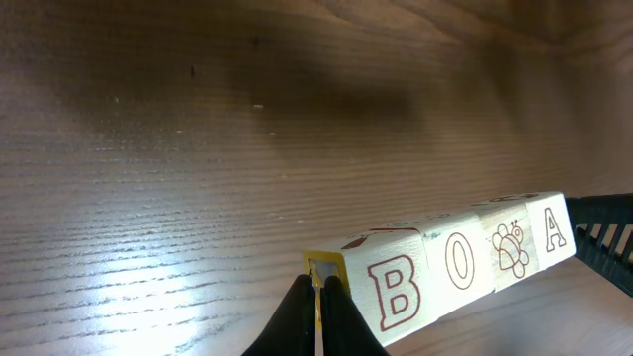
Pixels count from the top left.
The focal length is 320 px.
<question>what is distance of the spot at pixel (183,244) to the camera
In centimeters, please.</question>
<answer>Looks like 17.5 cm.</answer>
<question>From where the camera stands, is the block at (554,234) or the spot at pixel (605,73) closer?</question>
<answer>The nearer one is the block at (554,234).</answer>
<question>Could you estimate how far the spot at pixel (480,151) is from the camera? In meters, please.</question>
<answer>It's 0.275 m away.</answer>
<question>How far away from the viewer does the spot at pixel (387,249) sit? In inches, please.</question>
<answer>About 3.9 in.</answer>
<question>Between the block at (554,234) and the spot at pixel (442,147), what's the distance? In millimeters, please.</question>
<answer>The distance is about 126 mm.</answer>
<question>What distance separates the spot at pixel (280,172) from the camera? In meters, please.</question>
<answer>0.194 m.</answer>
